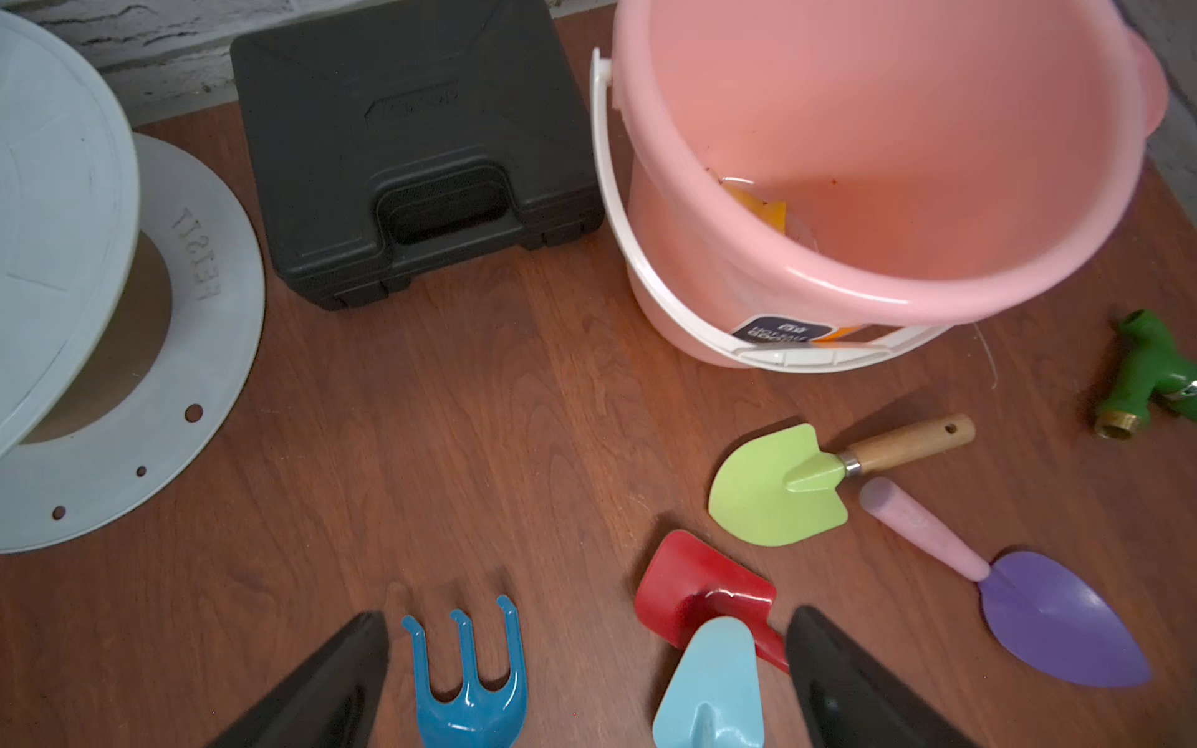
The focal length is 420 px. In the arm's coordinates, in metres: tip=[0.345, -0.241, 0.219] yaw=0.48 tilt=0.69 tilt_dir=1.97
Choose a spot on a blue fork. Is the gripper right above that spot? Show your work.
Blue fork: at (480, 720)
Spot straight below the gripper: (570, 525)
Error right in the image: about -0.058 m
Error up in the image: about -0.116 m
Image right, in the arm's axes = (cos(yaw), sin(yaw)) = (cos(0.48), sin(0.48)) = (0.887, 0.462)
Image up, in the arm's axes = (-sin(yaw), cos(yaw)) = (-0.462, 0.887)
Move = error right * image right + error up * image up = -0.058 * (0.887, 0.462) + (-0.116) * (-0.462, 0.887) = (0.002, -0.130) m
Target = tip + move = (0.345, -0.241) + (0.002, -0.130) = (0.347, -0.371) m
Distance to move = sqrt(0.002^2 + (-0.130)^2) = 0.130 m
Lined up (within 0.02 m)? 0.130 >= 0.02, so no
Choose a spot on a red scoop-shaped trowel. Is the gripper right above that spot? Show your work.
Red scoop-shaped trowel: at (696, 585)
Spot straight below the gripper: (570, 525)
Error right in the image: about 0.089 m
Error up in the image: about -0.039 m
Image right, in the arm's axes = (cos(yaw), sin(yaw)) = (cos(0.48), sin(0.48)) = (0.887, 0.462)
Image up, in the arm's axes = (-sin(yaw), cos(yaw)) = (-0.462, 0.887)
Move = error right * image right + error up * image up = 0.089 * (0.887, 0.462) + (-0.039) * (-0.462, 0.887) = (0.097, 0.007) m
Target = tip + move = (0.345, -0.241) + (0.097, 0.007) = (0.442, -0.234) m
Distance to move = sqrt(0.097^2 + 0.007^2) = 0.097 m
Lined up (within 0.02 m)? 0.097 >= 0.02, so no
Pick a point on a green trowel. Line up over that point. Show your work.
Green trowel: at (775, 500)
Spot straight below the gripper: (570, 525)
Error right in the image: about 0.154 m
Error up in the image: about 0.016 m
Image right, in the arm's axes = (cos(yaw), sin(yaw)) = (cos(0.48), sin(0.48)) = (0.887, 0.462)
Image up, in the arm's axes = (-sin(yaw), cos(yaw)) = (-0.462, 0.887)
Move = error right * image right + error up * image up = 0.154 * (0.887, 0.462) + 0.016 * (-0.462, 0.887) = (0.129, 0.085) m
Target = tip + move = (0.345, -0.241) + (0.129, 0.085) = (0.474, -0.156) m
Distance to move = sqrt(0.129^2 + 0.085^2) = 0.154 m
Lined up already (within 0.02 m)? 0.154 >= 0.02, so no
